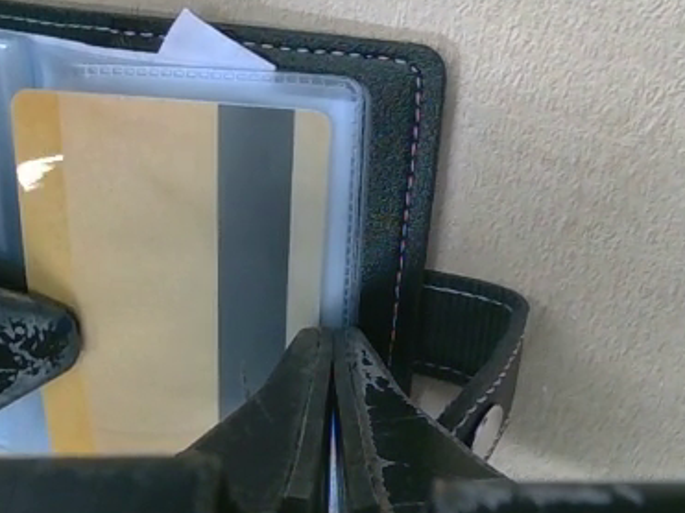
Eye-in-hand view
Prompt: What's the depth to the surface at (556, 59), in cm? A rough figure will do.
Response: 12

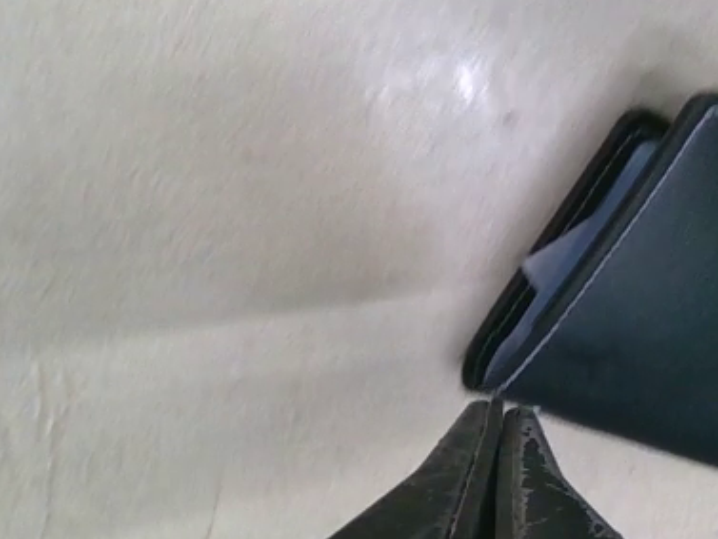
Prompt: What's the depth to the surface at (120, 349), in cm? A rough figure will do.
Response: 17

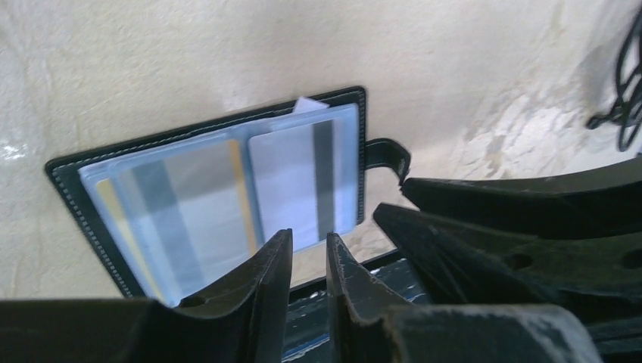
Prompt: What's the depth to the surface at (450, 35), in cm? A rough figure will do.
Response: 21

